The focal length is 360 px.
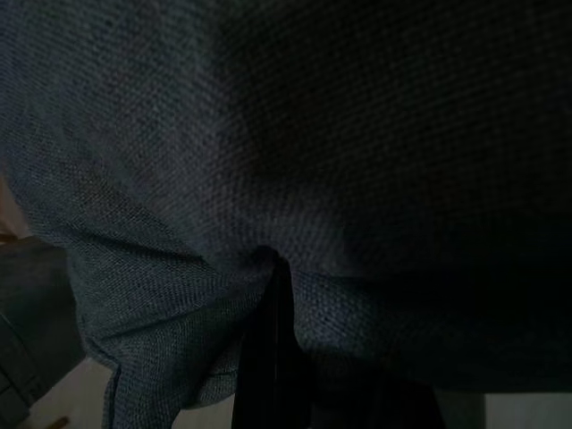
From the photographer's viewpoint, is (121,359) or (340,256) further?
(121,359)

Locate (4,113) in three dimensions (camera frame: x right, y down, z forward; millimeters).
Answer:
(-58, -20, 74)

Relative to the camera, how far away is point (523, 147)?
53 millimetres

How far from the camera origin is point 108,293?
0.298 ft

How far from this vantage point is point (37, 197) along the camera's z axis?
8.5cm

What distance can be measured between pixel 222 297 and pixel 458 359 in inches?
2.09

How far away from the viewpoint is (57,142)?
0.071 metres

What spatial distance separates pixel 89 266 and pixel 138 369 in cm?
2.9

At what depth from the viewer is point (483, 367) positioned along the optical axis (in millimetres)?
58

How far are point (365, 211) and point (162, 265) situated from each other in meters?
0.053

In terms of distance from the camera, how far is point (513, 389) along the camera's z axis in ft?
0.197

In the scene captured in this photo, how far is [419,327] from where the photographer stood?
5.7 centimetres

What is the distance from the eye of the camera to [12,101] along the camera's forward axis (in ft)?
0.231

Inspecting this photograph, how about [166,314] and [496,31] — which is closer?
[496,31]

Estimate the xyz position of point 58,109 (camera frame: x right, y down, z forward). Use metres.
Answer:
(-0.041, -0.018, 0.064)

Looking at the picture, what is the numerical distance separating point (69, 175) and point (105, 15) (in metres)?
0.035

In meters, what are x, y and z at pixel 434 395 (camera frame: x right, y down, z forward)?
(0.025, 0.031, 0.061)

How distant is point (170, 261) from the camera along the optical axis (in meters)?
0.084

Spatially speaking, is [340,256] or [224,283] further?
[224,283]
